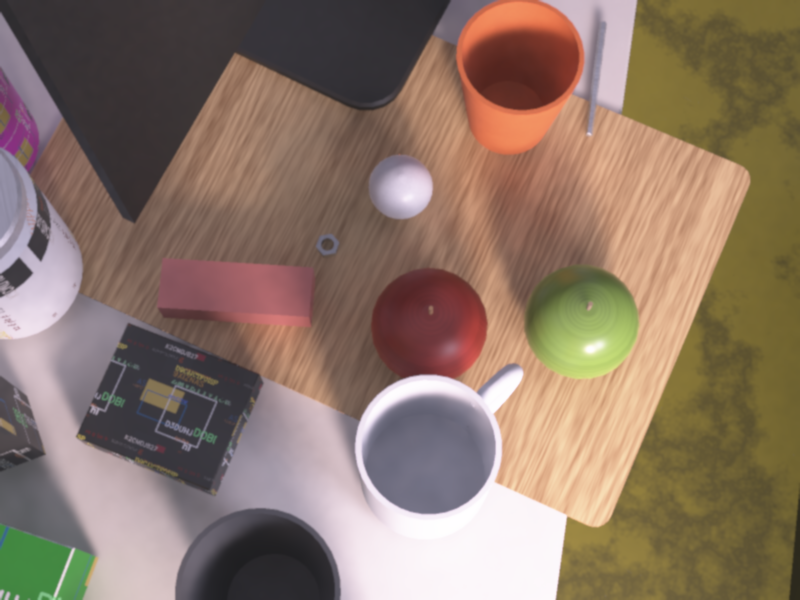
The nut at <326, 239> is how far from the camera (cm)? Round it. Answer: 88 centimeters
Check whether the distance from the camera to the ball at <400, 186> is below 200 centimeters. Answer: yes
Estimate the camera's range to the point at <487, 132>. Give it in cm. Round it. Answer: 86 centimeters
